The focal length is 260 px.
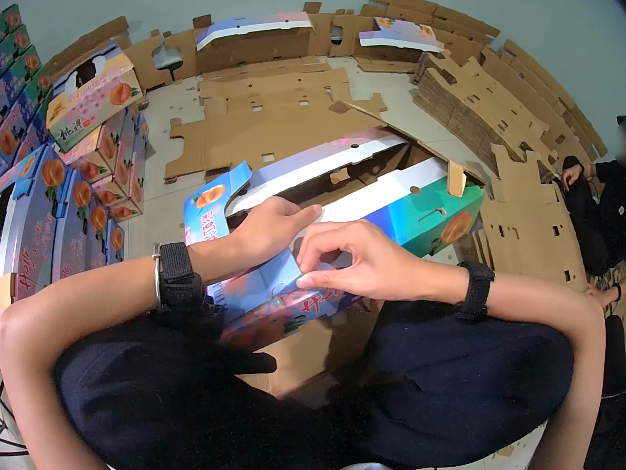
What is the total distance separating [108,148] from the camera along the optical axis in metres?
0.439

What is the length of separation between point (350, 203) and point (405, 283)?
0.133m

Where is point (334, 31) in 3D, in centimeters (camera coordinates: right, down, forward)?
(11.5, -98.3, 94.6)

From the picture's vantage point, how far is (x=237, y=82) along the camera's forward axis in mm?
883

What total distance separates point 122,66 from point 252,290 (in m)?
0.584

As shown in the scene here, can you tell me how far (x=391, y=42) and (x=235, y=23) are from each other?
77.4cm

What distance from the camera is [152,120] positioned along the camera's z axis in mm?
790

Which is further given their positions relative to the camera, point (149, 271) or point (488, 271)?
point (488, 271)

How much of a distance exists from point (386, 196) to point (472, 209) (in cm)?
13.6

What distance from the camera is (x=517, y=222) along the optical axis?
65.1 cm

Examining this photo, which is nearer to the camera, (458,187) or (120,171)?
(458,187)

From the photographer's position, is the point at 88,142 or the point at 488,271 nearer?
the point at 488,271

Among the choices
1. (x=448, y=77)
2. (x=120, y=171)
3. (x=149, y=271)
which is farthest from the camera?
(x=448, y=77)

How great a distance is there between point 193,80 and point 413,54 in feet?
3.743

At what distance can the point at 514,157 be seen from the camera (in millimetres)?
724

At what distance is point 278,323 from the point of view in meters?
0.269

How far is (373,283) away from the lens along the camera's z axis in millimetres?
213

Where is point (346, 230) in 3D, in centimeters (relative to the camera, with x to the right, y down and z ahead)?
(2.9, -0.4, 21.7)

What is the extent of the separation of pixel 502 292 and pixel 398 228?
136 mm

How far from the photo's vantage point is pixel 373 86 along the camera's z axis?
3.322 feet

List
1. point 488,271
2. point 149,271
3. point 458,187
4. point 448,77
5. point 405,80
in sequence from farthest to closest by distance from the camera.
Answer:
point 405,80, point 448,77, point 458,187, point 488,271, point 149,271

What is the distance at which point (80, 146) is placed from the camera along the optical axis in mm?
371

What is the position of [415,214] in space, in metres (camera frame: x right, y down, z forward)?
(0.122, -0.024, 0.287)
